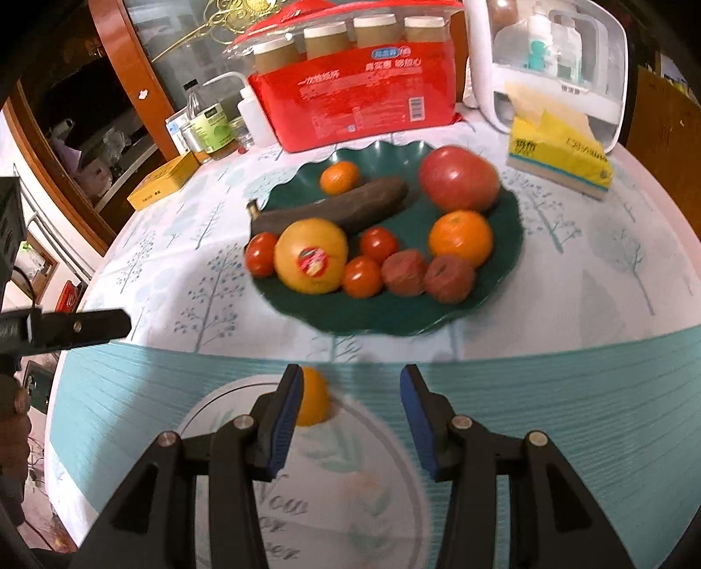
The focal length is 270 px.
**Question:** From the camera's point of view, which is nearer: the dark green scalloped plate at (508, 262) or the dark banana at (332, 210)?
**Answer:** the dark green scalloped plate

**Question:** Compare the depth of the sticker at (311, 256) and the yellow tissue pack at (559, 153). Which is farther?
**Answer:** the yellow tissue pack

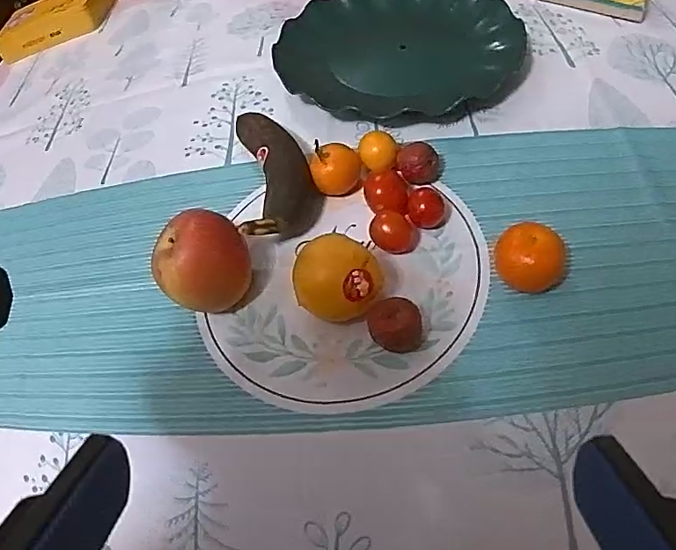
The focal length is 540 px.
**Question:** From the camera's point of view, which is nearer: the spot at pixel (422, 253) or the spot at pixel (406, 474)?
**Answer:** the spot at pixel (406, 474)

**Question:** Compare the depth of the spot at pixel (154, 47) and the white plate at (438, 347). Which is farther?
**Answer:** the spot at pixel (154, 47)

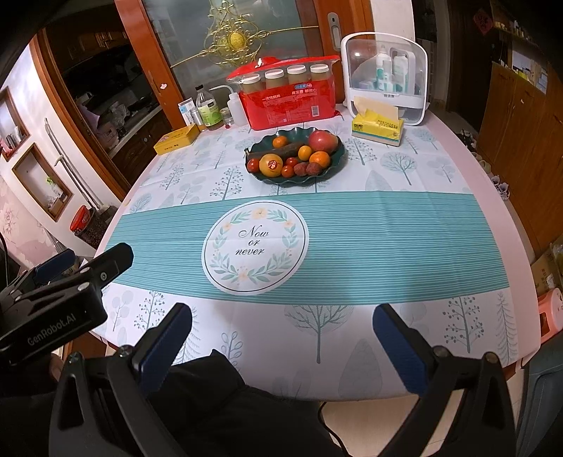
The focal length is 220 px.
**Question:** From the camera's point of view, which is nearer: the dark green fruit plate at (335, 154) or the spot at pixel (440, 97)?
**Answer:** the dark green fruit plate at (335, 154)

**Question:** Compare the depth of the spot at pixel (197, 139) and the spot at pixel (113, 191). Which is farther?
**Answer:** the spot at pixel (113, 191)

